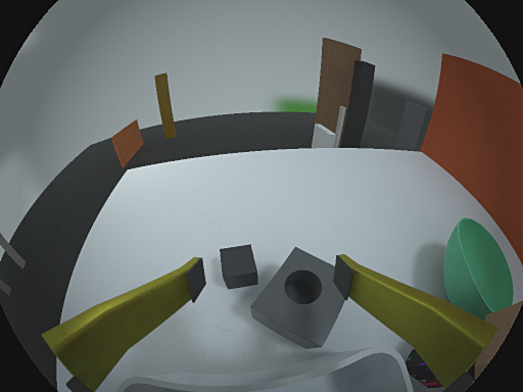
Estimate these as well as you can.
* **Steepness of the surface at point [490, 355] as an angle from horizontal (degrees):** 67 deg
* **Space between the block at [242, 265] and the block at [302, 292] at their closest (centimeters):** 1.9 cm
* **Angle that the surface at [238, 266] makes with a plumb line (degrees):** 90 deg
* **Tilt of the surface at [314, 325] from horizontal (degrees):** 0 deg
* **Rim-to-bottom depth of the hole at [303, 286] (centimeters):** 3.7 cm
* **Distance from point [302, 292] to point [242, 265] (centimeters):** 7.2 cm
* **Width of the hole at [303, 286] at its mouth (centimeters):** 3.4 cm
